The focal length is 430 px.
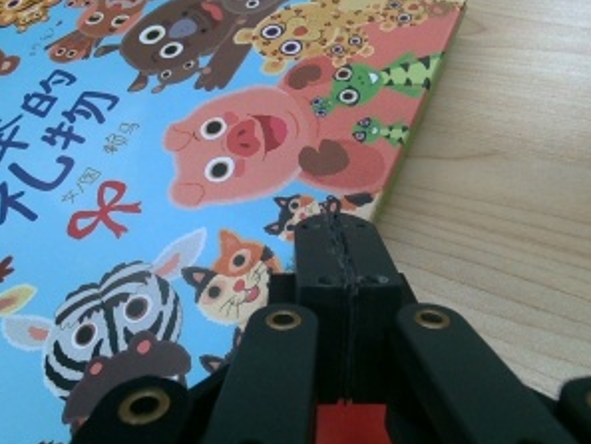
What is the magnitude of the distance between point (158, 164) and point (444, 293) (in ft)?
0.330

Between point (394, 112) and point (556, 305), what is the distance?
0.075 meters

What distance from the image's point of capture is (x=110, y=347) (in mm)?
115

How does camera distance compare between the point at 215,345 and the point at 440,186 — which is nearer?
the point at 215,345

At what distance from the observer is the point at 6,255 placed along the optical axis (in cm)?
13.7

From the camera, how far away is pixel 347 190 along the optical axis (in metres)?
0.113

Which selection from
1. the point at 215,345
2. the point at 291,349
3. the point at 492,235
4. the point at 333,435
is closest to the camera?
the point at 291,349

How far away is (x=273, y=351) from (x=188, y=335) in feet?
0.190

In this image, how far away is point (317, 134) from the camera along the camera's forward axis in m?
0.133

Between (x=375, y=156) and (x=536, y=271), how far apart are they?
0.058m

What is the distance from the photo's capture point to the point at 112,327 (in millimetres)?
118

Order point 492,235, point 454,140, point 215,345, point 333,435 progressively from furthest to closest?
point 454,140 → point 492,235 → point 215,345 → point 333,435

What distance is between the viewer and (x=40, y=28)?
0.667ft

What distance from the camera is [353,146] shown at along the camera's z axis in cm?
12.6

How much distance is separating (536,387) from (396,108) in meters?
0.091

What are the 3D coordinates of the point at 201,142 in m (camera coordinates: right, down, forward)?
(-0.031, -0.026, 0.144)

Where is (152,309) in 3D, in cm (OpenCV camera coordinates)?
(-3.9, 2.4, 11.8)

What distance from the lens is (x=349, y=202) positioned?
0.110 m

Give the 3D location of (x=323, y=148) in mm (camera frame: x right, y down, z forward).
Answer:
(8, -22, 128)

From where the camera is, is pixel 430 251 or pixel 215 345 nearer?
pixel 215 345

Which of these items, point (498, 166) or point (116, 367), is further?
point (498, 166)

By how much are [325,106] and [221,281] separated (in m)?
0.066

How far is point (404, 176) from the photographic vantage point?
15.0 cm
